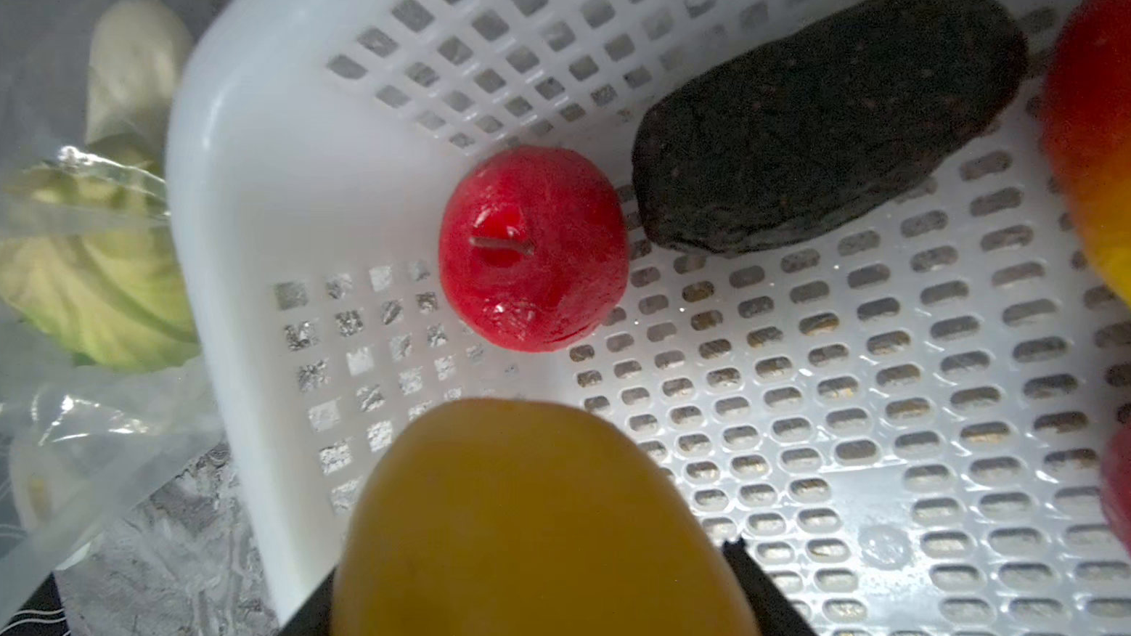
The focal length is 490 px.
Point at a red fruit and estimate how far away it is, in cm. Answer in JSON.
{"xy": [534, 238], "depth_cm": 13.2}
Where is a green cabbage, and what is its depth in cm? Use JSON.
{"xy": [94, 287], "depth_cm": 18.7}
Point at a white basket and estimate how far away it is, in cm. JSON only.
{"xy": [878, 390], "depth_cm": 14.6}
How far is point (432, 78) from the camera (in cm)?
11.9
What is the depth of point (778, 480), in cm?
16.1
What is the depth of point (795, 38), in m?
0.11
